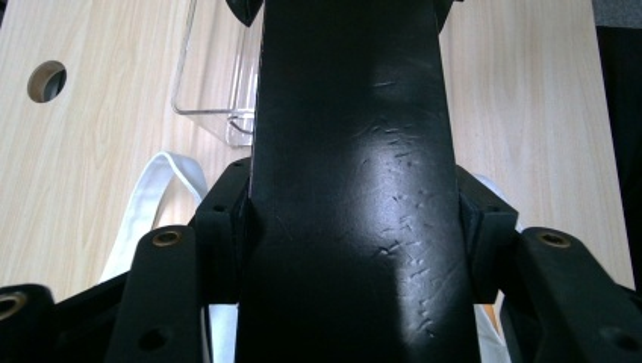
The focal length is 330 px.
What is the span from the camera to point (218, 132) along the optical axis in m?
0.259

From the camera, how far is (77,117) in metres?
0.327

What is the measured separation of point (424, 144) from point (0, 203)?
0.418 meters

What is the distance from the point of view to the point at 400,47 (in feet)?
0.312

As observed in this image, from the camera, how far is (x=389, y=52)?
95mm

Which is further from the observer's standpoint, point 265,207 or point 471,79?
point 471,79

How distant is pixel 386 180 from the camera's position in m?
0.085

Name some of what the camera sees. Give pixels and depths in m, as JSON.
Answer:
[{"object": "bar", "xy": [349, 152], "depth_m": 0.087}]

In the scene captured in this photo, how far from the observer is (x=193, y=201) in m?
0.285

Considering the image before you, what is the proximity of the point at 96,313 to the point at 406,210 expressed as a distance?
0.072m

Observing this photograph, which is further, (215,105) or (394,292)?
(215,105)

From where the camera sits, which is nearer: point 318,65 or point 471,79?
point 318,65

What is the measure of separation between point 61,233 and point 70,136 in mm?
96

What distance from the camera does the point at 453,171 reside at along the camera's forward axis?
0.085 metres

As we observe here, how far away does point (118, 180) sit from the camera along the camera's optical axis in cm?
30.3

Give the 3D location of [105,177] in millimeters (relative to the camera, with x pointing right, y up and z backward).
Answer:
(-203, 4, -307)

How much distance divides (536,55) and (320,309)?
0.913 ft

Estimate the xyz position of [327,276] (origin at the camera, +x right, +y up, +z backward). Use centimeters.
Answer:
(0.2, -2.3, -7.8)
